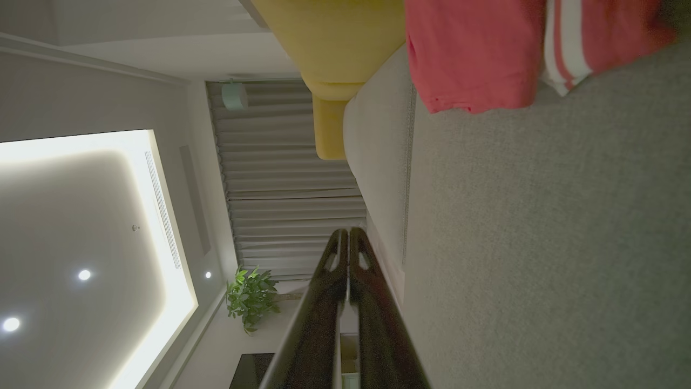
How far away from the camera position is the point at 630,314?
0.103 meters

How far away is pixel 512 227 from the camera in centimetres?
16.5

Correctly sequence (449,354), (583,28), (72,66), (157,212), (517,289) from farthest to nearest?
(157,212) > (72,66) > (449,354) > (517,289) > (583,28)

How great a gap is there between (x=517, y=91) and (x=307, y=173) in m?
3.773

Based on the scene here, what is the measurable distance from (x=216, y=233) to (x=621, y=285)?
4.431m

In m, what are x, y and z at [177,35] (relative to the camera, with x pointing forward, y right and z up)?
(1.530, -1.000, 1.067)

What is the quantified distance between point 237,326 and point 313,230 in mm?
1662

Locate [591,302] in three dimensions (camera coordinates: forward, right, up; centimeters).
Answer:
(11.8, 11.3, -4.0)

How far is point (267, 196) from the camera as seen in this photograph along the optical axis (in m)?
3.902

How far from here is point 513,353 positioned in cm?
16.9

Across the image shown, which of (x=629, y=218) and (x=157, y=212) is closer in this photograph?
(x=629, y=218)

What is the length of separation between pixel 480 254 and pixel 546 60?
0.131 m

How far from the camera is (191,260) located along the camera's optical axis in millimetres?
3473

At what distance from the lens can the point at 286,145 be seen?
144.17 inches

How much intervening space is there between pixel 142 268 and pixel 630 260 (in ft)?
11.143

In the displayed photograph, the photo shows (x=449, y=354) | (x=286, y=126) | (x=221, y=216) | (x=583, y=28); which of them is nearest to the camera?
(x=583, y=28)

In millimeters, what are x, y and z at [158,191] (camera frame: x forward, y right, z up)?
(2889, -2064, 270)

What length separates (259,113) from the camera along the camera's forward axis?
138.17 inches

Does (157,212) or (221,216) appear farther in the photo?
(221,216)

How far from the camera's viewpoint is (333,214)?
4031 millimetres

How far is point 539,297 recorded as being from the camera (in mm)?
147

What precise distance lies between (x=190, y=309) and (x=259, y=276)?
90.3 cm

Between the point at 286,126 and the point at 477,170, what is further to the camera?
the point at 286,126
